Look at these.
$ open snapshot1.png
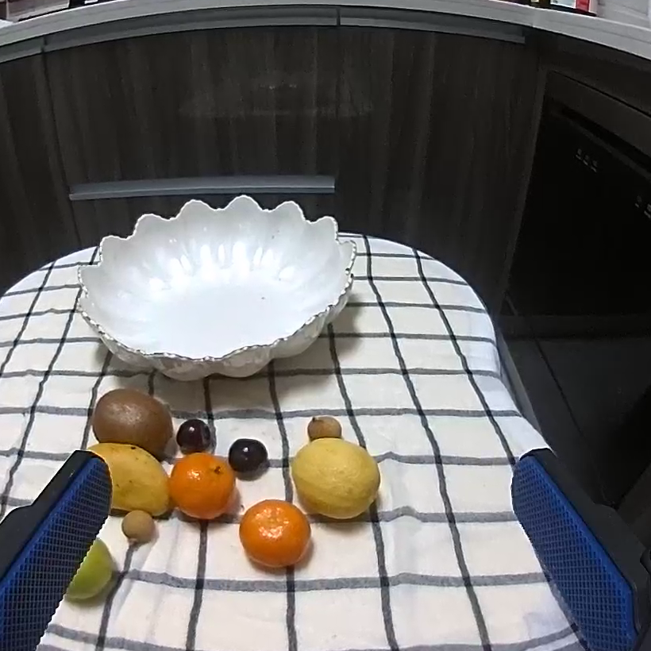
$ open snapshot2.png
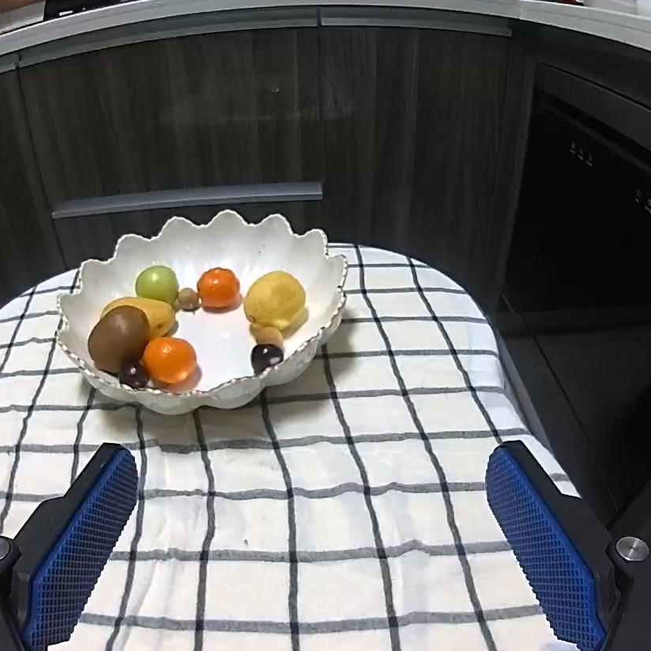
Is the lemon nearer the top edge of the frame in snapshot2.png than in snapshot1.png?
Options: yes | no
yes
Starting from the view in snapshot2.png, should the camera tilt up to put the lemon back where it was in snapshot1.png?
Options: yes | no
yes
